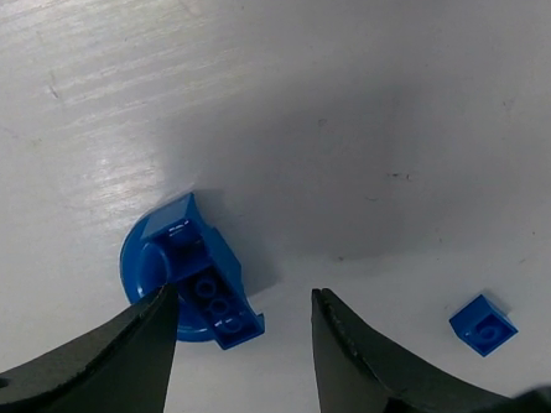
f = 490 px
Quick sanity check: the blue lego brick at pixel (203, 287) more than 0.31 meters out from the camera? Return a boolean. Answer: false
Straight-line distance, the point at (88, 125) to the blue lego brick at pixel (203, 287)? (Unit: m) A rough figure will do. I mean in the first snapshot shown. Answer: 0.06 meters
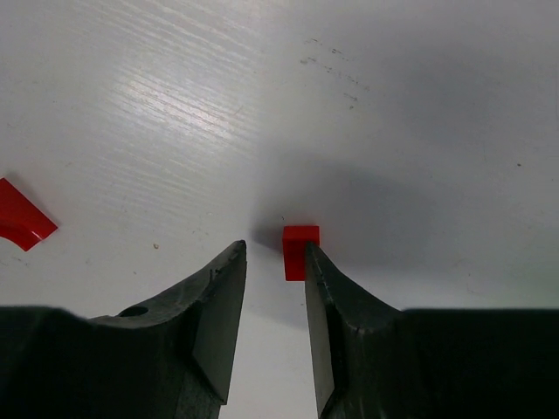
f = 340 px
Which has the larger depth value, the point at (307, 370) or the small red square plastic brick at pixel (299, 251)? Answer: the point at (307, 370)
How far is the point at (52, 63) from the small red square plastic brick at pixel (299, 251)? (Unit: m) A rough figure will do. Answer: 0.12 meters
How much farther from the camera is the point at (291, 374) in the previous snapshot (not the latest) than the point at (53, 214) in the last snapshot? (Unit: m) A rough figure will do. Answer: 0.03 meters
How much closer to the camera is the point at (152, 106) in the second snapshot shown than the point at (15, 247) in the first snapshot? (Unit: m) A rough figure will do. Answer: 0.03 meters
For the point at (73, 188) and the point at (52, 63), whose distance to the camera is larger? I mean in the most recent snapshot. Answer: the point at (73, 188)
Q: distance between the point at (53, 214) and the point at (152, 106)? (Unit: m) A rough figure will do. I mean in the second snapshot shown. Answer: 0.08 meters
